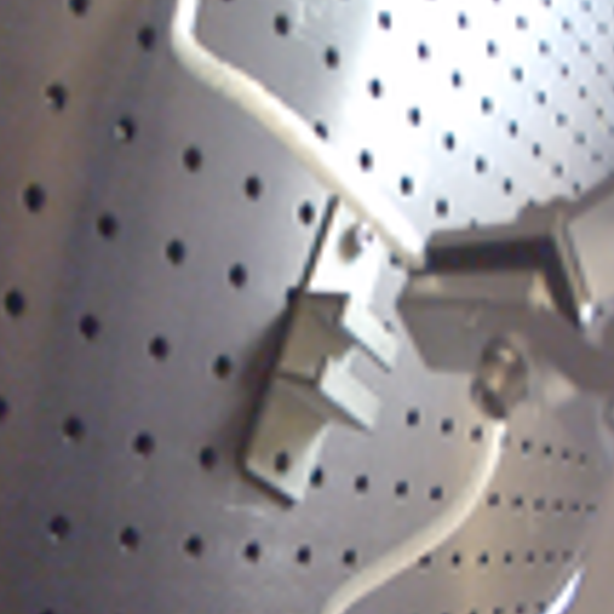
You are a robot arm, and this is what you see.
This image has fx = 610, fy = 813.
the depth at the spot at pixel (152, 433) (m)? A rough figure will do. Estimated at 0.19 metres.
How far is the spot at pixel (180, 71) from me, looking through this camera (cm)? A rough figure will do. It's roughly 19 centimetres from the lens.
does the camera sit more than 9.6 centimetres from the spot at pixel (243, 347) yes
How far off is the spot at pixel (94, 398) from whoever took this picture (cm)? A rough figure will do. That's 18 centimetres.
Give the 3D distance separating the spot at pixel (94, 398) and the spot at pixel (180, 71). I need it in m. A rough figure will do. About 0.09 metres apart.
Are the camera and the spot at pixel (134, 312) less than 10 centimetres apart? no
